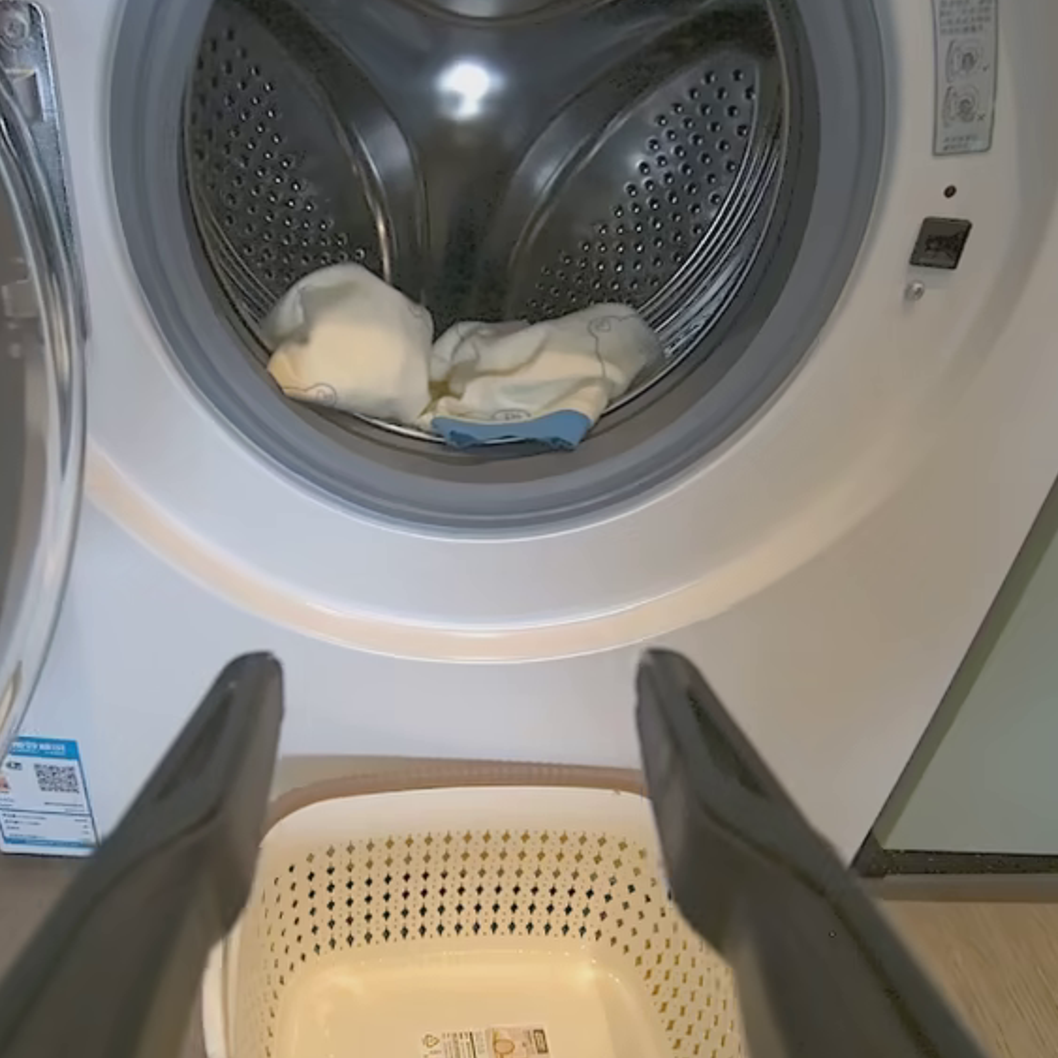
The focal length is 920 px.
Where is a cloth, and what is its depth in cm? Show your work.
Pixel: (341, 329)
Edge pixels: (336, 406), (369, 271)
Span in pixels = √((369 - 336)² + (406 - 271)²) = 139 px
Physical span ≈ 7.8 cm
Distance = focal length × physical span / span in pixels = 920 × 7.8 / 139 = 51.6 cm
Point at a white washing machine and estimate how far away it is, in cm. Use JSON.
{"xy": [966, 79], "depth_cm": 36.9}
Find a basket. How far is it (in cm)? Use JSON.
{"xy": [474, 1043], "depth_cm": 58.2}
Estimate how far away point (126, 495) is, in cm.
48.1
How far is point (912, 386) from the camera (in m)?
0.45
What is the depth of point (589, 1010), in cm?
60.6
